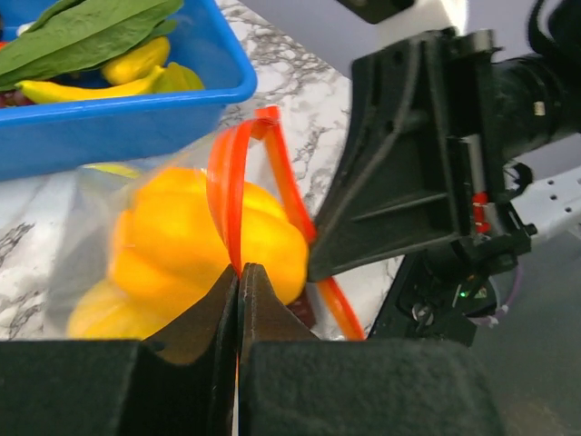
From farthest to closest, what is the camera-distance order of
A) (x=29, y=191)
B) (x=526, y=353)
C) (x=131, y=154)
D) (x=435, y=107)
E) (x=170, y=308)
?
(x=526, y=353) > (x=131, y=154) > (x=29, y=191) > (x=435, y=107) > (x=170, y=308)

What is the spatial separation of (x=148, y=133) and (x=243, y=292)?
0.375 meters

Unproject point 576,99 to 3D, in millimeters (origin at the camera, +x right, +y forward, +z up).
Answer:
(156, 226, 65)

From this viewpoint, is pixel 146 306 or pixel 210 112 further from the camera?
pixel 210 112

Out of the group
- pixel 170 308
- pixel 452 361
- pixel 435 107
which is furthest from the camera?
pixel 435 107

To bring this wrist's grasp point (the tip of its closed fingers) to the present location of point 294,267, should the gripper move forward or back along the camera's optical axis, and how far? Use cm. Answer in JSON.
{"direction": "forward", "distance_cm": 3.5}

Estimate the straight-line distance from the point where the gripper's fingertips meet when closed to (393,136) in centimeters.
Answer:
9.8

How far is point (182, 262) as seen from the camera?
0.530 ft

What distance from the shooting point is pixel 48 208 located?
413mm

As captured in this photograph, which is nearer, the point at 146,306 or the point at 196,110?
the point at 146,306

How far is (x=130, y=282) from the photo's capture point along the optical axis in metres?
0.165

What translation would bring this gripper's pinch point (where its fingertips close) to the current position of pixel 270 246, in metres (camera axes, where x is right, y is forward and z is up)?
(0.009, 0.027, 0.008)

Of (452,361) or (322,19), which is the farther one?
(322,19)

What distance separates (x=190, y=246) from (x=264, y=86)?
531 mm

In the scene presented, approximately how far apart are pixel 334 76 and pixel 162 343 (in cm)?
71.5

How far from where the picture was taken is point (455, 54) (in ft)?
0.612

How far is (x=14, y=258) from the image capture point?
37.6 cm

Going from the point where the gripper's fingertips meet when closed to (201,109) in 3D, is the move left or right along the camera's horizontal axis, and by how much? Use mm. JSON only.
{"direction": "left", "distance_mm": 82}

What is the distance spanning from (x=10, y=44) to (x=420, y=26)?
0.433m

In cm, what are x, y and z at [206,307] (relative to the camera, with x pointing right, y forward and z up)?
(-2.1, 9.7, -2.2)

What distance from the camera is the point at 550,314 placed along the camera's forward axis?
613 millimetres

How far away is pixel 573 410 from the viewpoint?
541 millimetres

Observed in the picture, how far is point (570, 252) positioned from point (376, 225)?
0.671m

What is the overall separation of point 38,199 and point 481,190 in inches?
16.91

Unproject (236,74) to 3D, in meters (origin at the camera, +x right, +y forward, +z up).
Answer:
(-0.064, 0.460, 0.168)

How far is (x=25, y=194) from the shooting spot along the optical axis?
412 mm

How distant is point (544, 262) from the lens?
668mm
